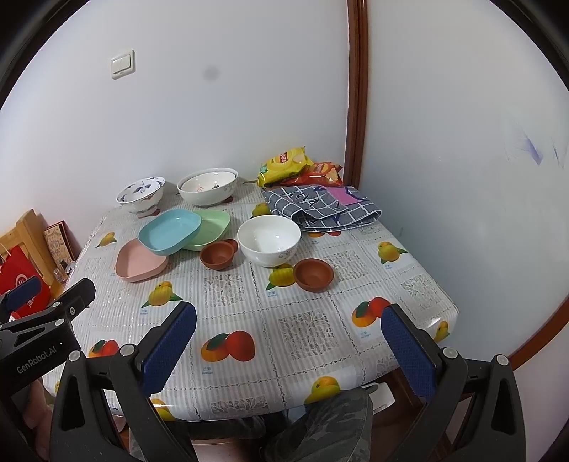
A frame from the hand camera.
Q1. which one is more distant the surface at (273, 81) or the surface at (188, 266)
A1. the surface at (273, 81)

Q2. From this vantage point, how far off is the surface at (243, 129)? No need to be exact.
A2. 667 millimeters

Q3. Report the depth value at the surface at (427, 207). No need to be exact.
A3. 520 millimeters

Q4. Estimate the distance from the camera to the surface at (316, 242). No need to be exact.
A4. 496 millimeters

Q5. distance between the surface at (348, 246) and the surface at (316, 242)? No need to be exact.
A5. 74 millimeters

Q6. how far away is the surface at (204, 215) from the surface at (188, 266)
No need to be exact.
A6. 176 millimeters

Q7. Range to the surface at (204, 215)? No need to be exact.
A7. 553 millimeters

